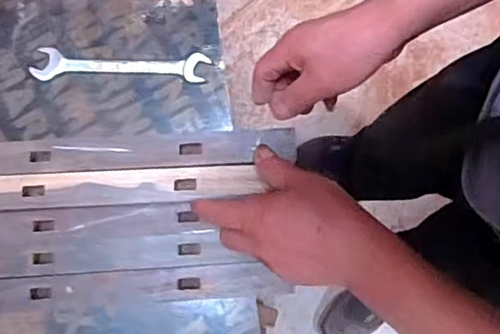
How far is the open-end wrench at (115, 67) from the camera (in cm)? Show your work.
Opposite edges: (45, 61), (214, 64)
Physical size across the line of sight ≈ 17.8 cm
Apparent size = sqrt((214 - 45)^2 + (64 - 61)^2) = 169 px
Focal length ≈ 540 px
Depth = focal length * physical size / apparent size = 540 * 17.8 / 169 = 56.9 cm
